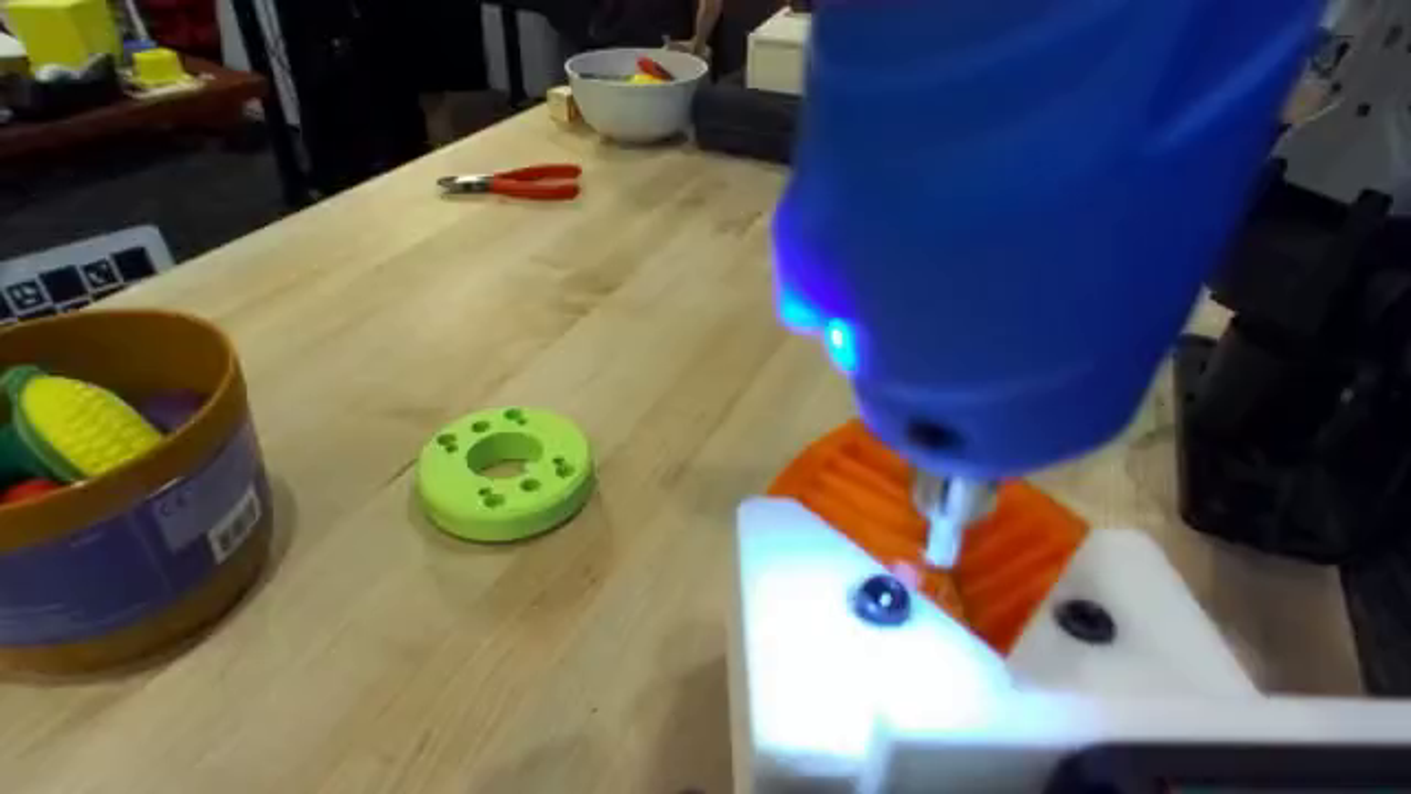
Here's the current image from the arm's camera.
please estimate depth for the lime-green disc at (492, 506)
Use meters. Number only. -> 0.389
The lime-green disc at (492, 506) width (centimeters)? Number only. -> 8.6
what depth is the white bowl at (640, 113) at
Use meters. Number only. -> 0.828
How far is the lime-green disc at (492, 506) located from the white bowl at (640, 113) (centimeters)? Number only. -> 56.3
